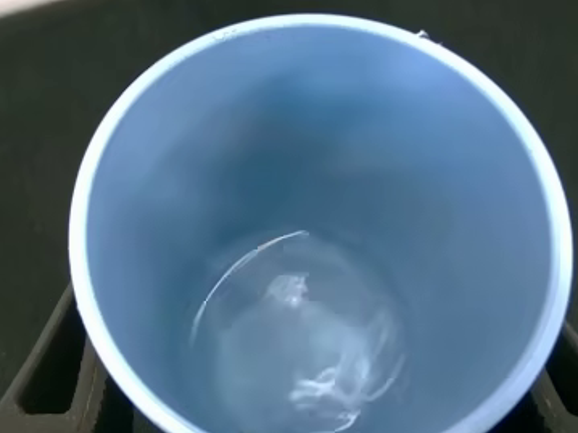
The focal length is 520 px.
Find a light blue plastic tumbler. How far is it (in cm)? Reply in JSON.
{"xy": [319, 235], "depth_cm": 13.1}
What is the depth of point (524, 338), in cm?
7.4
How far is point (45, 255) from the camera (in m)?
0.194
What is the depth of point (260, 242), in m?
0.135
